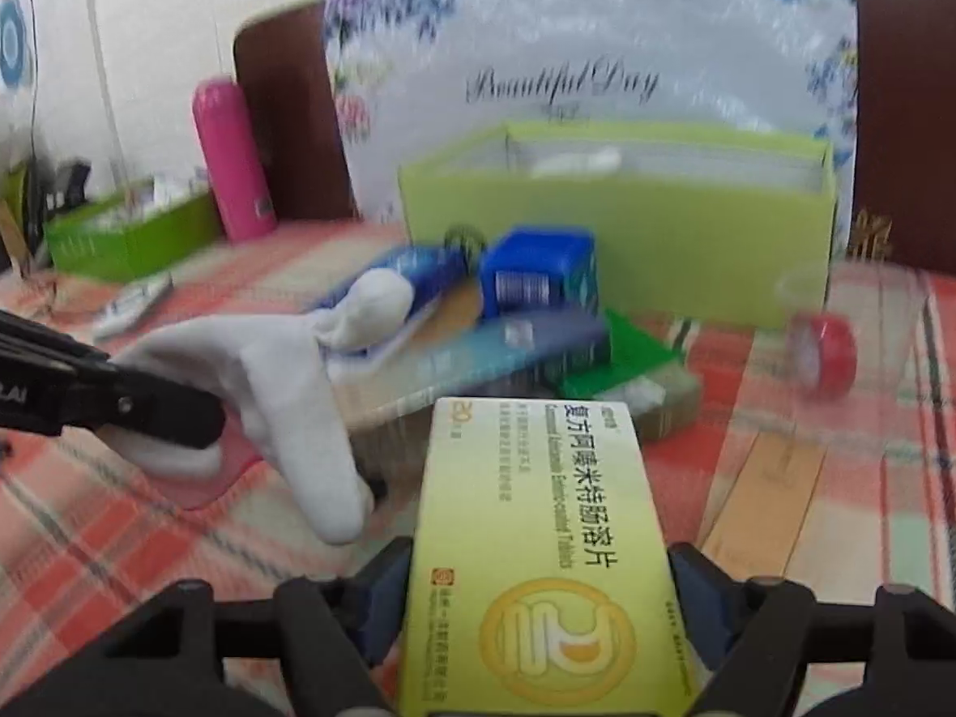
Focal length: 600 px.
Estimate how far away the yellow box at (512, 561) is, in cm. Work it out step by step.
True size ≈ 5.5 cm
Edges: (412, 561), (667, 562)
Apparent size = √((667 − 412)² + (562 − 561)²) = 255 px
Distance = focal length × true size ÷ apparent size = 600 × 5.5 ÷ 255 = 12.9 cm
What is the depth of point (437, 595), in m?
0.12
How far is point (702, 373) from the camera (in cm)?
31.7
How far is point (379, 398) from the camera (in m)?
0.25
